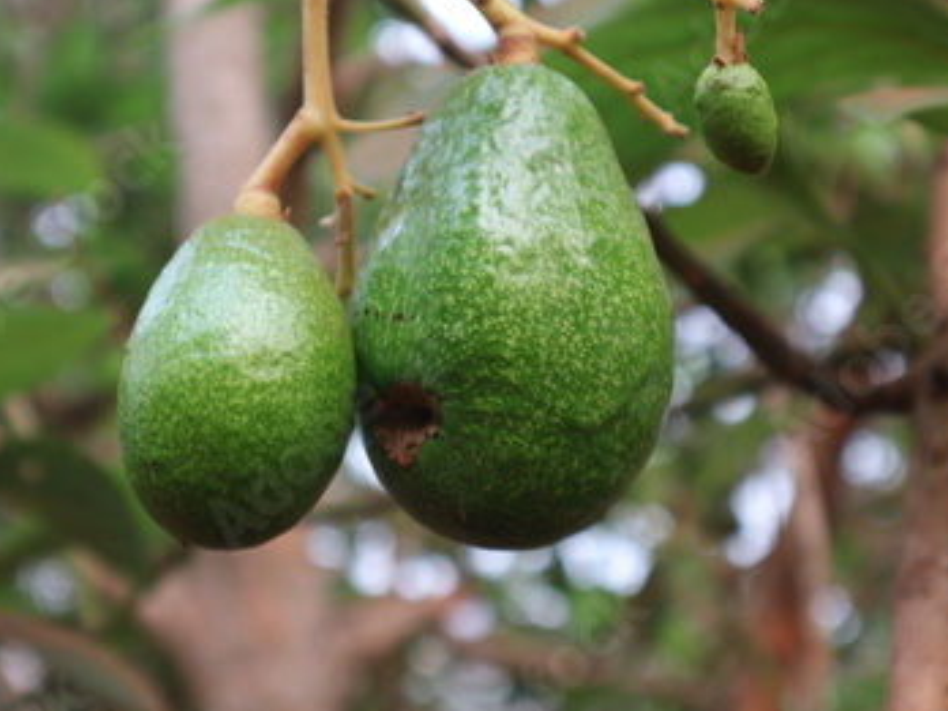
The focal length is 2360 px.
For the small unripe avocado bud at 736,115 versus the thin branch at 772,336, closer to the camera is the small unripe avocado bud.
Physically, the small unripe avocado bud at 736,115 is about 28 mm in length.
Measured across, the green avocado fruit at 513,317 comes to 78 mm.
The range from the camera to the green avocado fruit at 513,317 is 567 mm.
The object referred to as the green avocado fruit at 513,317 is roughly 117 mm long.
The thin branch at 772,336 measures 11 mm across.
